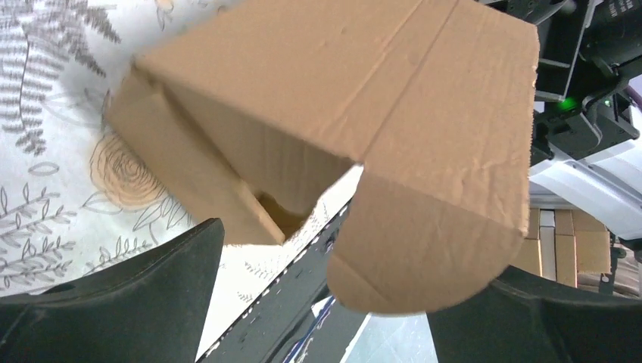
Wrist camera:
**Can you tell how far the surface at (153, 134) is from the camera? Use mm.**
Approximately 141 millimeters.

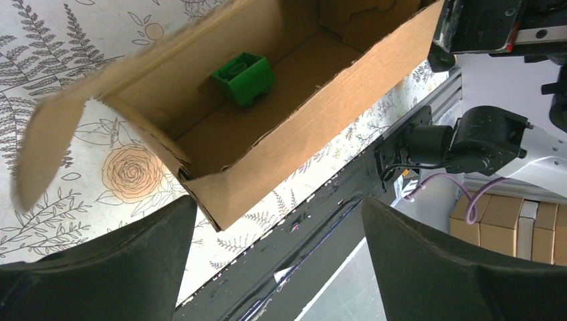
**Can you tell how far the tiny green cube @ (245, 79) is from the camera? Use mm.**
Approximately 202 millimeters.

